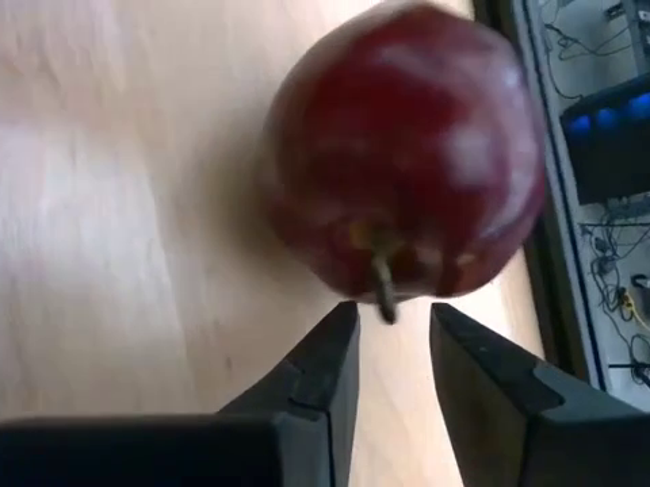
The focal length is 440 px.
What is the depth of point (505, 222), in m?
0.095
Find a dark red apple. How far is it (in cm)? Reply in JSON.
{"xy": [401, 184], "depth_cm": 9.0}
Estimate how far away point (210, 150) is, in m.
0.123
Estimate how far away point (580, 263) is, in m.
0.202
